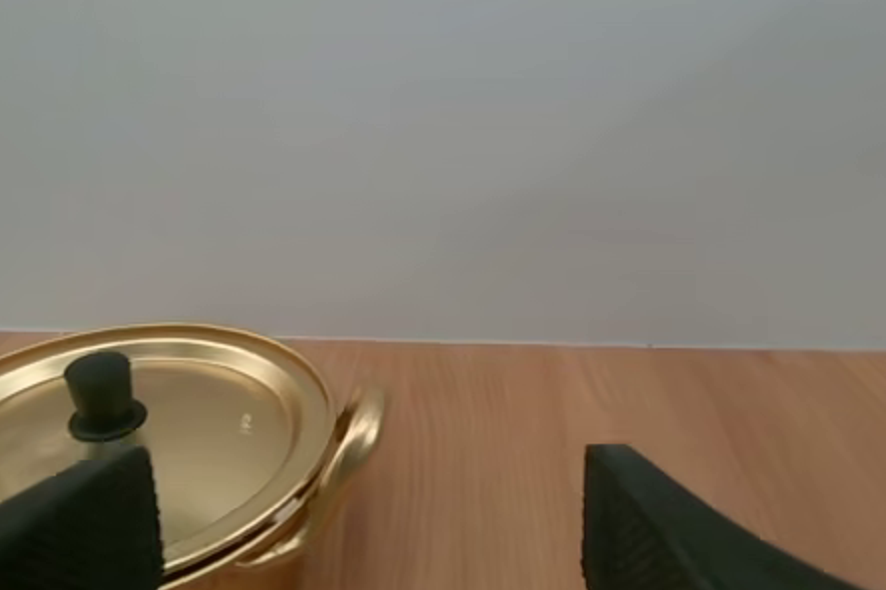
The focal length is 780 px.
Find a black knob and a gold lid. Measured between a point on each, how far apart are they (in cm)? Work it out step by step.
Black knob: pixel (101, 379), depth ≈ 28.1 cm
Gold lid: pixel (237, 429), depth ≈ 29.7 cm
Difference in the image plane ≈ 5.0 cm
Depth difference = 29.7 - 28.1 = 1.6 cm
Distance = √(difference in the image plane² + depth difference²) = √(5.0² + 1.6²) = 5.2 cm
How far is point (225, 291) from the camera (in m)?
0.500
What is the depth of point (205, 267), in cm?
49.3
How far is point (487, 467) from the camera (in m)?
0.393
